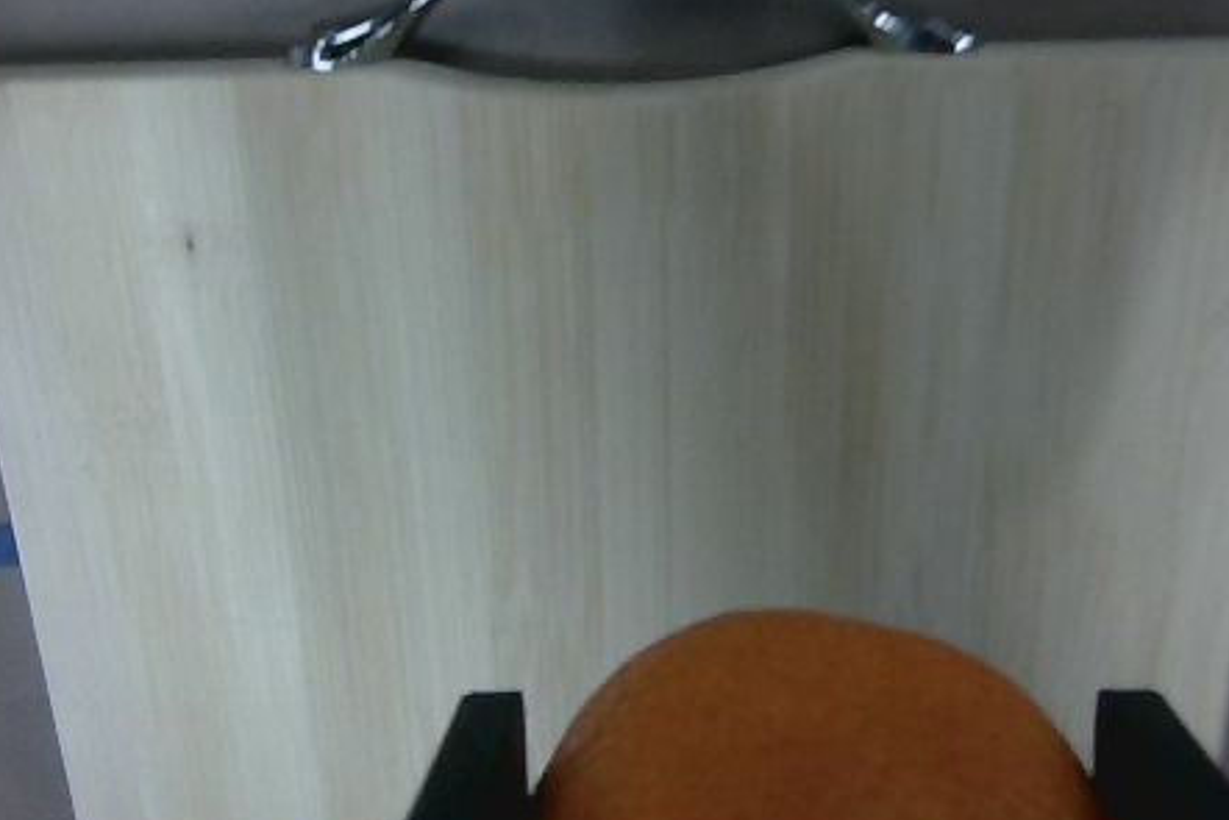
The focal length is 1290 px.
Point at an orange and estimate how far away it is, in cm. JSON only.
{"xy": [785, 782], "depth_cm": 13.5}
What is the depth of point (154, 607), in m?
0.291
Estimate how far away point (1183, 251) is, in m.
0.268
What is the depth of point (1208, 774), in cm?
12.9
